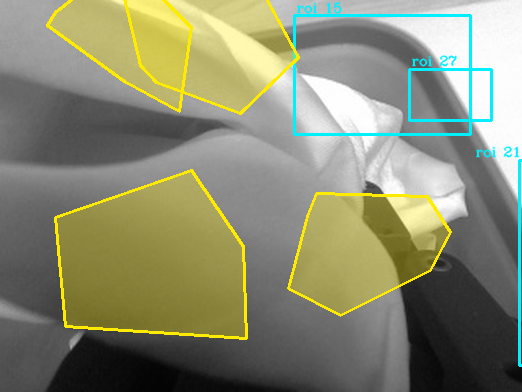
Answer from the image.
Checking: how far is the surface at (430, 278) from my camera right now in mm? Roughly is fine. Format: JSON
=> {"result_mm": 66}
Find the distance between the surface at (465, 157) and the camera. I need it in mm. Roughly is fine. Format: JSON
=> {"result_mm": 134}
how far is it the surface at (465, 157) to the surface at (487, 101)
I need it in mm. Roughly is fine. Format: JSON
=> {"result_mm": 142}
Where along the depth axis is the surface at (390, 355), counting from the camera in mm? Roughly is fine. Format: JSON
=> {"result_mm": 61}
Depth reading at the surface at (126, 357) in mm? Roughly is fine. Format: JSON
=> {"result_mm": 59}
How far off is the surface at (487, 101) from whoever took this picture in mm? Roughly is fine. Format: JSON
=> {"result_mm": 239}
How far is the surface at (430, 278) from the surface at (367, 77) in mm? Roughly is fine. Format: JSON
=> {"result_mm": 138}
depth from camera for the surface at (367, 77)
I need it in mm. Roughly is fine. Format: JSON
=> {"result_mm": 178}
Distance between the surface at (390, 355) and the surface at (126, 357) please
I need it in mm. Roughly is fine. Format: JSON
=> {"result_mm": 45}
